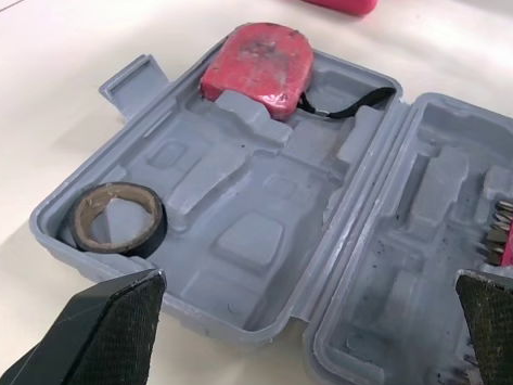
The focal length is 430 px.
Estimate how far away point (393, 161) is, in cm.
22.8
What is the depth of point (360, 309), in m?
0.184
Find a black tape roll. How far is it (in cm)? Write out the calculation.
Pixel: (95, 197)
Edges: (70, 213), (166, 223)
Size in the image = √((166 − 70)² + (223 − 213)²) = 97 px
Real size ≈ 4.5 cm
Depth = focal length × real size ÷ size in the image = 430 × 4.5 ÷ 97 = 19.9 cm
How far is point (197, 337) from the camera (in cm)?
17.7
